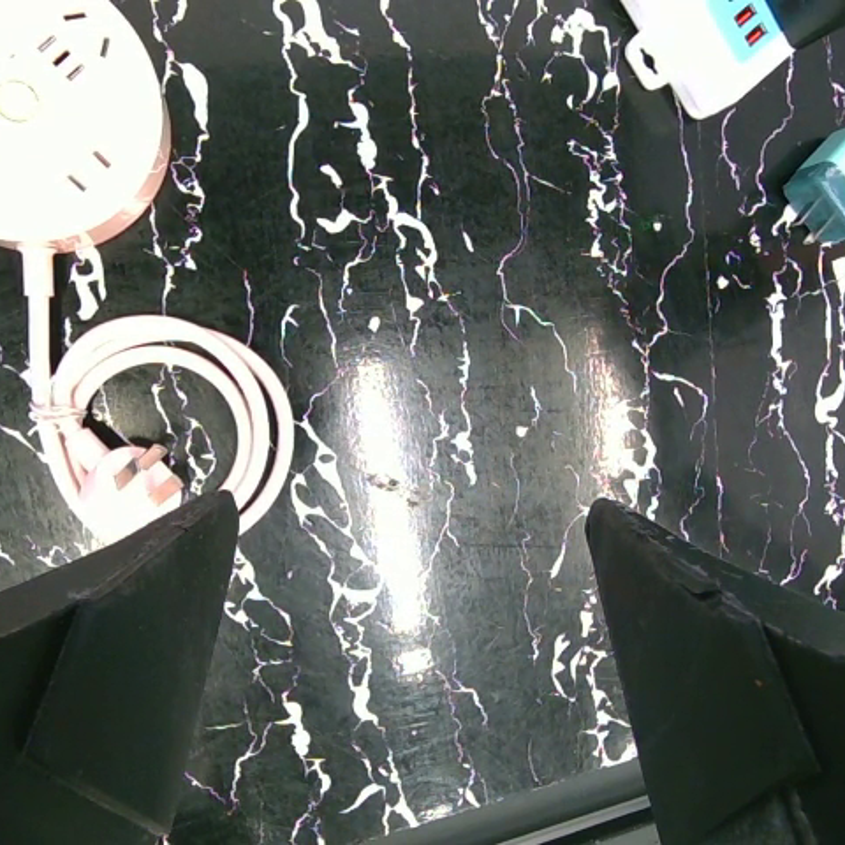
Operator: To slide the teal plug to the horizontal centre of the photo, which way should it move, left or right?
Robot: left
Operator: Tap the white charger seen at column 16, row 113 on its left side, camera view. Does the white charger end up closer or farther, relative to the teal plug?
Robot: closer
Operator: If the white charger were pushed sideways toward the image's nearest edge, would it go left or right?
Robot: left
